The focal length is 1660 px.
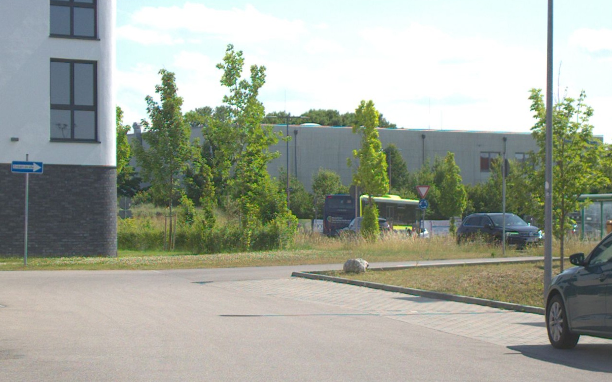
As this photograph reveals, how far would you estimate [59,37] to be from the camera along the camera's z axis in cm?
5072

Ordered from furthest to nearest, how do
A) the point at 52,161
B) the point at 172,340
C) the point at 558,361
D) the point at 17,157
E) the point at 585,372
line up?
the point at 17,157 > the point at 52,161 > the point at 172,340 > the point at 558,361 > the point at 585,372

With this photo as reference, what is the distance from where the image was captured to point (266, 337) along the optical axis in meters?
18.9

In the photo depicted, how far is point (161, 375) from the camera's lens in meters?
14.2

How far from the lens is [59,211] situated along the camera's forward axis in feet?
166

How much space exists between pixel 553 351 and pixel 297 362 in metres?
3.86

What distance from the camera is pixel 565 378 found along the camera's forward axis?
14881 millimetres

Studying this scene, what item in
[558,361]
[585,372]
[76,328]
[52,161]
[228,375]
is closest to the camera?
[228,375]

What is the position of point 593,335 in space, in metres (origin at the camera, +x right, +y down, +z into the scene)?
(3.12, 1.55, 18.13)

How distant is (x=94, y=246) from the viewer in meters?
51.3

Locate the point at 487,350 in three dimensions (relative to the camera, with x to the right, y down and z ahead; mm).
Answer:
(1965, 1710, 18038)

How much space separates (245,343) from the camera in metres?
18.0

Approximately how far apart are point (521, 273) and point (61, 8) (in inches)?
743

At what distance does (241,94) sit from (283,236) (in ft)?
16.2

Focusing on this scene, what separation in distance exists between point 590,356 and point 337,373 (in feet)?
13.0

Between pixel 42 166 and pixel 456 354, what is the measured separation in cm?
2662

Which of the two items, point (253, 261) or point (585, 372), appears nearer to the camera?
point (585, 372)

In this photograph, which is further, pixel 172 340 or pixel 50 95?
pixel 50 95

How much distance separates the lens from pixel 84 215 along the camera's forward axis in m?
51.1

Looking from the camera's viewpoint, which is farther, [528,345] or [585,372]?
[528,345]

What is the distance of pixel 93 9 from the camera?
5182 cm

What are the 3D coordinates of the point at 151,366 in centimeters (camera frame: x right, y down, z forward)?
(-140, 158, 1501)

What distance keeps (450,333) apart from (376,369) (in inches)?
214
